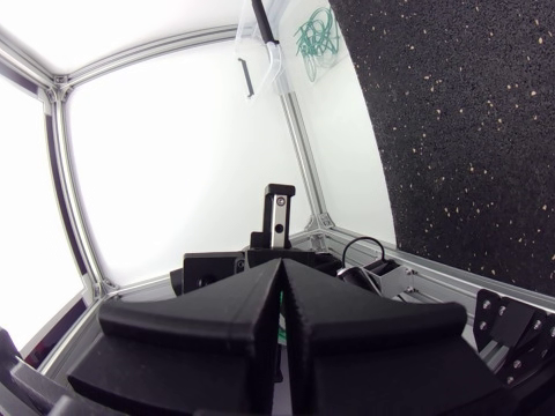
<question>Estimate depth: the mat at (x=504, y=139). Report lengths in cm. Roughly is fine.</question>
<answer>Depth: 21 centimeters.</answer>
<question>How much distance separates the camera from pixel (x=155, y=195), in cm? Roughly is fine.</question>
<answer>Roughly 73 centimeters from the viewpoint.</answer>
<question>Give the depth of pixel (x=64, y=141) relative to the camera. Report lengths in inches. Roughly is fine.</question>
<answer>That's 24 inches.</answer>
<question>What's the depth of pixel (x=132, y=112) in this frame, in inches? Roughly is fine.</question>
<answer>Roughly 27 inches.</answer>
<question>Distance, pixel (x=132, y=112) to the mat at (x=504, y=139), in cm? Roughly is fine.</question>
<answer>It's about 88 centimeters.</answer>
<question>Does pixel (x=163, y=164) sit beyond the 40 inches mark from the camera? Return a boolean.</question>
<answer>False</answer>
